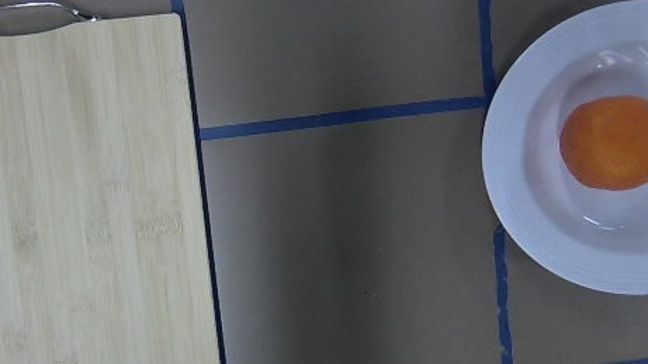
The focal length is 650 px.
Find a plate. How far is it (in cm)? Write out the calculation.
Position in the image: (607, 241)
Edge pixels: (589, 10), (589, 287)
Span in pixels = 287 − 10 = 277 px
Real span ≈ 21.6 cm
Distance = focal length × real span / span in pixels = 650 × 21.6 / 277 = 50.7 cm
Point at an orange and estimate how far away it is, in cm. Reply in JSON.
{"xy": [614, 137], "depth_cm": 47.0}
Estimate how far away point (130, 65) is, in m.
0.506
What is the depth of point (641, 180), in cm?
47.1
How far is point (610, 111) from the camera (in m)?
0.485
